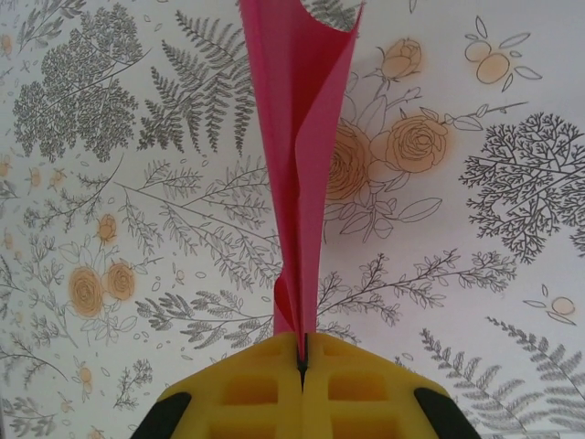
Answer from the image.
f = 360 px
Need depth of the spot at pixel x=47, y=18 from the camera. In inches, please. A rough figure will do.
Depth: 11 in.
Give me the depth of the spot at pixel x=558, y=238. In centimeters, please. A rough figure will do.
14 cm from the camera.
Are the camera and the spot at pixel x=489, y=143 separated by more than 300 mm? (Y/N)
N.
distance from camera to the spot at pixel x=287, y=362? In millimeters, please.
It's roughly 74 mm from the lens.
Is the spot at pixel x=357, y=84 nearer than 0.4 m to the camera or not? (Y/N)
Y.
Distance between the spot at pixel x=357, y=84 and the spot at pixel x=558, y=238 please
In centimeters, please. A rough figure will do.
I get 11 cm.
